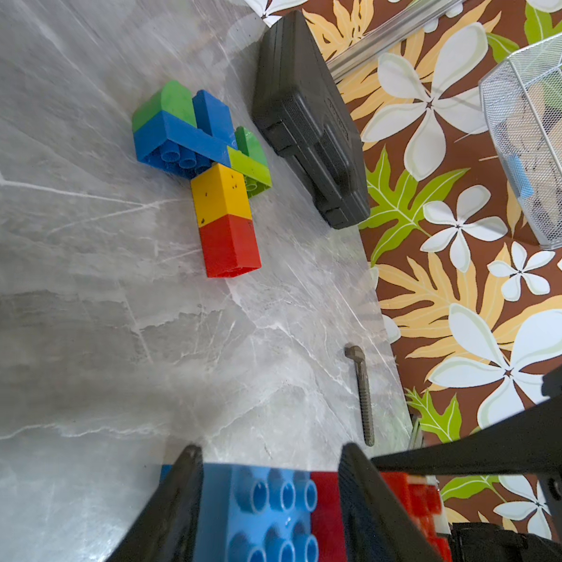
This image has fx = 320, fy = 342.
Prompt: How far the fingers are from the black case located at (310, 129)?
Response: 35.6 cm

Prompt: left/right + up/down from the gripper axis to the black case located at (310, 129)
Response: 4.7 cm right, 6.8 cm up

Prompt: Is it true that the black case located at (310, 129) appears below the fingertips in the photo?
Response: no

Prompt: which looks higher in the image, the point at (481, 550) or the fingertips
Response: the fingertips

